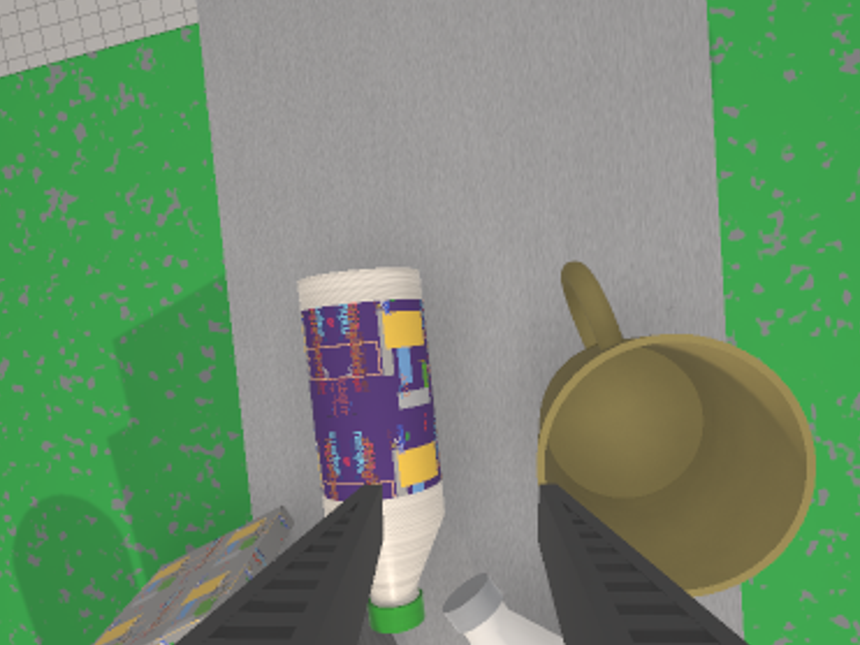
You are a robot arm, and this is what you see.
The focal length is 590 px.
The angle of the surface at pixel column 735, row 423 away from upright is 2 deg.
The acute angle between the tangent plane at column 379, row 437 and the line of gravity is 73 deg.
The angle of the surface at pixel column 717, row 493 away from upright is 2 deg.
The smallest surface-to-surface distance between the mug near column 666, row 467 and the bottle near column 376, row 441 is 5 centimeters.
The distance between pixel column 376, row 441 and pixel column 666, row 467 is 16 centimeters.
